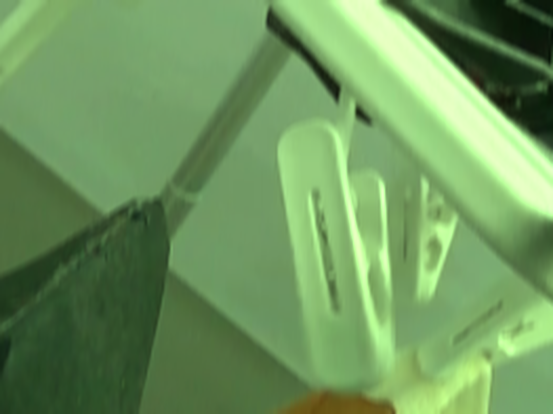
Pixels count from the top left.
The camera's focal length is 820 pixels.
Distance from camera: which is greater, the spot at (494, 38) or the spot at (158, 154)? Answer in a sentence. The farther one is the spot at (158, 154).
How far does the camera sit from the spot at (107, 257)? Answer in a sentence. Its depth is about 121 mm.
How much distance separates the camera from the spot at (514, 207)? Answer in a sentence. The camera is 145 mm from the spot at (514, 207).
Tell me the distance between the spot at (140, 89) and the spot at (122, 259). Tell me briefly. Roughly 823 mm in a straight line.
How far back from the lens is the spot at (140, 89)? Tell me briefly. 929 mm, roughly.
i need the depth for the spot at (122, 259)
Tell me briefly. Roughly 128 mm from the viewpoint.
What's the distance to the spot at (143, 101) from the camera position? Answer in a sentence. That's 931 mm.
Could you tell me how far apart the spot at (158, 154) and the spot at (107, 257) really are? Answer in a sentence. I'd say 834 mm.
